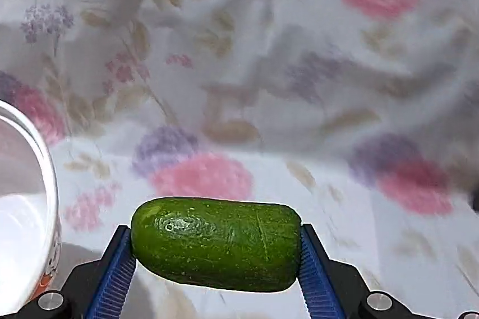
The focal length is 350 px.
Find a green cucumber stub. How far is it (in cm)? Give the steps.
Location: (220, 244)
Edges: (131, 237), (299, 250)
Span in the image = sqrt((299 - 131)^2 + (250 - 237)^2) = 169 px
Physical span ≈ 5.6 cm
Distance = focal length * physical span / span in the image = 350 * 5.6 / 169 = 11.6 cm
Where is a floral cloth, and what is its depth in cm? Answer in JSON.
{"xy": [314, 32], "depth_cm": 31.5}
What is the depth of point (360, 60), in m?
0.32
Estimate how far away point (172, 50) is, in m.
0.36
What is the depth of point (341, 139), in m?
0.37
